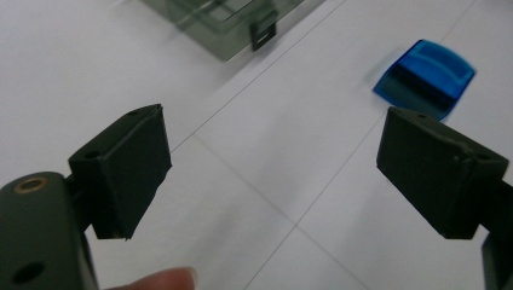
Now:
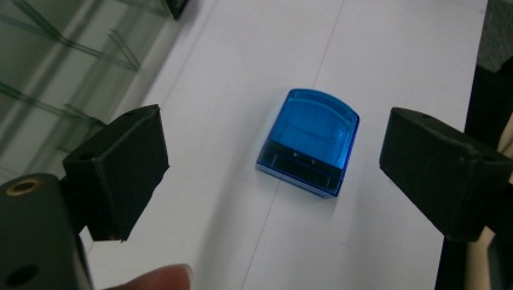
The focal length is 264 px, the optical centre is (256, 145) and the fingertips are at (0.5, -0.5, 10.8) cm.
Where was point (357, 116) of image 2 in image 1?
[473, 72]
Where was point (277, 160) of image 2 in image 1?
[391, 88]
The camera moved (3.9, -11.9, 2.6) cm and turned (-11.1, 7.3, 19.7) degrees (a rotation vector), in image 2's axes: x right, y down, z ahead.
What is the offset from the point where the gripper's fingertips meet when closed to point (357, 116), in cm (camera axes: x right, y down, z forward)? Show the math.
In image 1: (473, 72)
Lens distortion: small
With the camera's turn undone = (473, 72) rotated by (11.1, -7.3, -19.7) degrees = (395, -43)
Disparity in y = -43 - 116 = -159 px
Pixels from centre = -43 - 145 = -188 px
Depth = (focal length * move down - pixels from centre * move ahead) / disparity = (264 * (-11.9) - (-188) * 2.6) / (-159) = (-3141.6 - (-488.8)) / (-159) = -2652.8 / (-159) = 16.7 cm
Right of the camera = (x - centre x) * depth / focal length = (357 - 256) * 16.7 / 264 = 6.4 cm
Down from the camera = (y - centre y) * depth / focal length = (116 - 145) * 16.7 / 264 = -1.8 cm
Offset = (right, down, depth) - fingertips = (6.4, -1.8, 16.7) - (0.5, -0.5, 10.8) = (5.9, -1.3, 5.9) cm
Between the fingers? no
